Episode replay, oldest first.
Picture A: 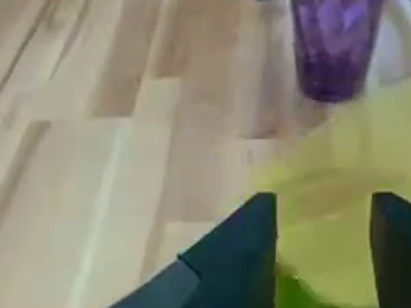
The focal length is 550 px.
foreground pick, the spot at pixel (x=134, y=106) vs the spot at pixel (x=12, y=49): spot at pixel (x=134, y=106)
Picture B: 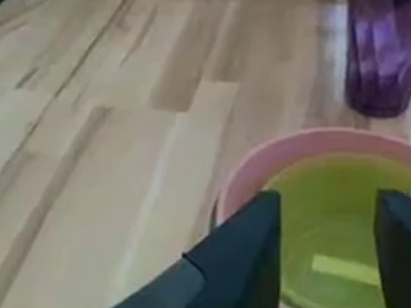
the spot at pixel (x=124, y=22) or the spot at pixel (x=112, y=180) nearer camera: spot at pixel (x=112, y=180)
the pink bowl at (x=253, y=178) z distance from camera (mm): 327
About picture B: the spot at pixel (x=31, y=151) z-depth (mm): 488
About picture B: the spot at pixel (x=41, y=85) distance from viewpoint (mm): 558
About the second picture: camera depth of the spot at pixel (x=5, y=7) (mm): 681
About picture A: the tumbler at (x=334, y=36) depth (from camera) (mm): 427
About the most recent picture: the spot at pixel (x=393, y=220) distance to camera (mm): 88
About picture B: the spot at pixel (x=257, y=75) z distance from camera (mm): 556
